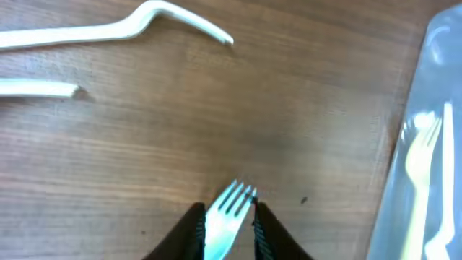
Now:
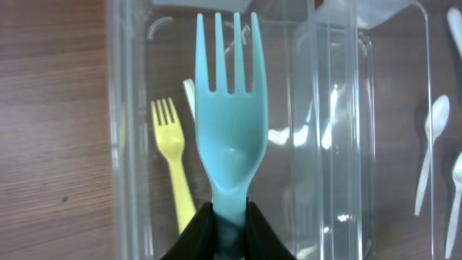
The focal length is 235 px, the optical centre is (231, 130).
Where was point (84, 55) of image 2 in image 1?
[368, 41]
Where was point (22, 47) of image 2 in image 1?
[321, 11]
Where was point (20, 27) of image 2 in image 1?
out of view
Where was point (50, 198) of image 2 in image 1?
[293, 194]
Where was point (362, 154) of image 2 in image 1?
out of view
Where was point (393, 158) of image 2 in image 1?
out of view
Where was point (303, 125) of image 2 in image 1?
out of view
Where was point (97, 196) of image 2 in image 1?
[334, 204]
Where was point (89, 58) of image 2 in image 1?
[371, 46]
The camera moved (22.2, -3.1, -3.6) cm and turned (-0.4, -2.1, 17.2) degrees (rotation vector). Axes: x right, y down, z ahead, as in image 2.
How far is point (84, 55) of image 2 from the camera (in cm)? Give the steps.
Match in image 1: (368, 41)
Lens distortion: small
With the camera's turn undone = (368, 41) rotated by (0.4, 2.1, -17.2) degrees = (346, -1)
Shift in x = 346 - 84 = 262 px
Pixels from centre = 346 - 231 = 115 px
Depth = (focal length · move right - pixels from centre · move ahead) / shift = (235 · 22.2 - 115 · (-3.6)) / 262 = (5217 - (-414)) / 262 = 5631 / 262 = 21.5 cm
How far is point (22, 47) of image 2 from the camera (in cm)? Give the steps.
Match in image 1: (321, 11)
Lens distortion: small
With the camera's turn undone = (321, 11) rotated by (0.4, 2.1, -17.2) degrees = (291, -15)
Shift in x = 291 - 22 = 269 px
Pixels from centre = 291 - 231 = 60 px
Depth = (focal length · move right - pixels from centre · move ahead) / shift = (235 · 22.2 - 60 · (-3.6)) / 269 = (5217 - (-216)) / 269 = 5433 / 269 = 20.2 cm
